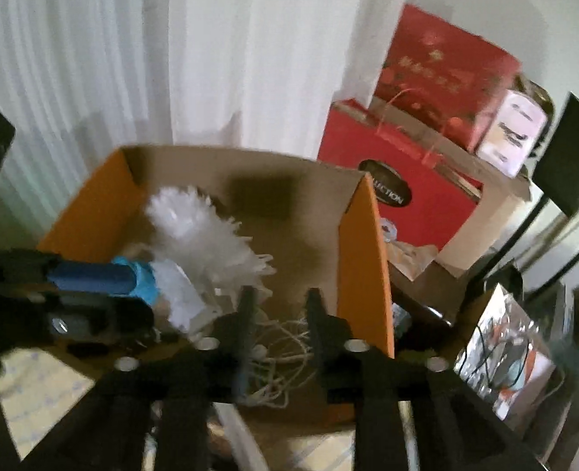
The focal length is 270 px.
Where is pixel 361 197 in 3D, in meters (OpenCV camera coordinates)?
(0.077, -0.040, 0.274)

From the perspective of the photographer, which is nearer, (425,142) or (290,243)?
(290,243)

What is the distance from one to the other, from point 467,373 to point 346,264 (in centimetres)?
35.5

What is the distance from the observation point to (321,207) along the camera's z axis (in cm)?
32.5

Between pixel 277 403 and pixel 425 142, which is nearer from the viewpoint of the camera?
pixel 277 403

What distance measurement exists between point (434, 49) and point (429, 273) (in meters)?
0.469

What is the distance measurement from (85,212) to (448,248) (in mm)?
657

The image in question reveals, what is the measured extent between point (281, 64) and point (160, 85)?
0.150 m

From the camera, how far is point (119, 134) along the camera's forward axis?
293 millimetres

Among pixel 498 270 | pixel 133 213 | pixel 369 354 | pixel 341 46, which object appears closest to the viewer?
pixel 369 354

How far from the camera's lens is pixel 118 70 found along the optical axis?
8.20 inches

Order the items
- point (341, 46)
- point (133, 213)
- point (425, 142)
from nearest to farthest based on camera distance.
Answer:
point (341, 46) < point (133, 213) < point (425, 142)

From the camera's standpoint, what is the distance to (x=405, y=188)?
17.09 inches

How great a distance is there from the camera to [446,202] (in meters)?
0.388

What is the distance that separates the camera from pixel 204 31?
0.180 meters

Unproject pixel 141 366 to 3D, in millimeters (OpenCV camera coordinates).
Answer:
(-49, 45, 71)

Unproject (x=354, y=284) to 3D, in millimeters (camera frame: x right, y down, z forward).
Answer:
(61, 47, 244)

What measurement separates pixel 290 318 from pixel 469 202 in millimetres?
330

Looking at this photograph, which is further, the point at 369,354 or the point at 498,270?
the point at 498,270

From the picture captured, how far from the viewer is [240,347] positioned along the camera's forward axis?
86 millimetres

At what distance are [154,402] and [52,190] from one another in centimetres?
44.1

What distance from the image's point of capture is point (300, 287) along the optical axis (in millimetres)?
287

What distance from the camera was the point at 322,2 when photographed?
229 mm
